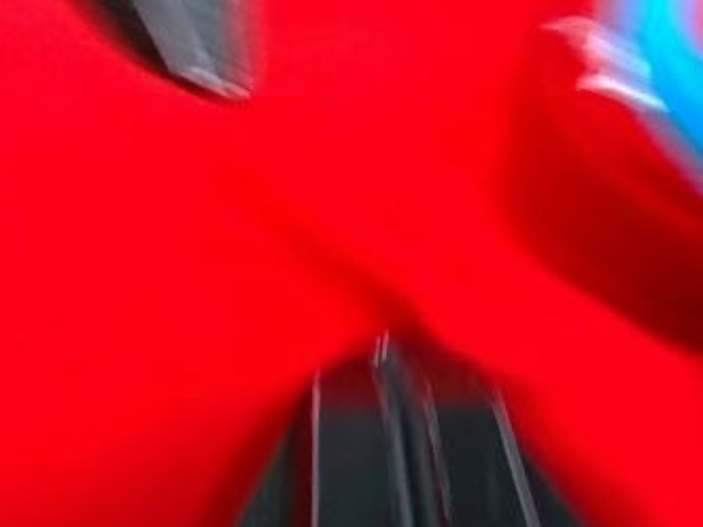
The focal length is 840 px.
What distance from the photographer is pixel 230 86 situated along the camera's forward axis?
0.363 feet

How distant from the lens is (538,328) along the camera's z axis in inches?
4.02

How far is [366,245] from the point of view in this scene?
0.339 ft

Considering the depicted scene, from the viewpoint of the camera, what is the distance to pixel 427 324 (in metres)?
0.099

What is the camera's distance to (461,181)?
0.114 metres

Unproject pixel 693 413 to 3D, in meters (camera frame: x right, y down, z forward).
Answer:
(0.041, 0.018, 0.099)

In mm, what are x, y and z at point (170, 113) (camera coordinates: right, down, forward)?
(-23, -19, 107)

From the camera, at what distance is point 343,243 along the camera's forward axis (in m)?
0.103

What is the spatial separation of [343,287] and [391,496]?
3.8cm

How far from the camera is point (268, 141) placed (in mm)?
109

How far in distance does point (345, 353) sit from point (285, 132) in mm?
33

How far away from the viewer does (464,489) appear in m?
0.066

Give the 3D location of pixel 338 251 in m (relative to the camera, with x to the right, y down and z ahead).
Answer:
(-0.002, -0.001, 0.102)

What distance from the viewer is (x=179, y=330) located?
3.62 inches
